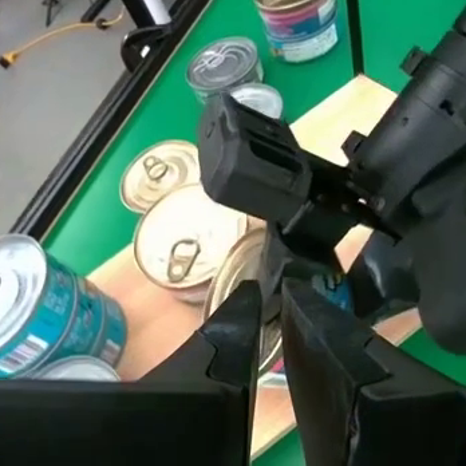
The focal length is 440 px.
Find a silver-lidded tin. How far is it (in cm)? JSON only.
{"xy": [224, 66], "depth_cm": 49.9}
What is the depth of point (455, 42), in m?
0.148
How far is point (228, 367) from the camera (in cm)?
6.5
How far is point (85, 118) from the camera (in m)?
2.146
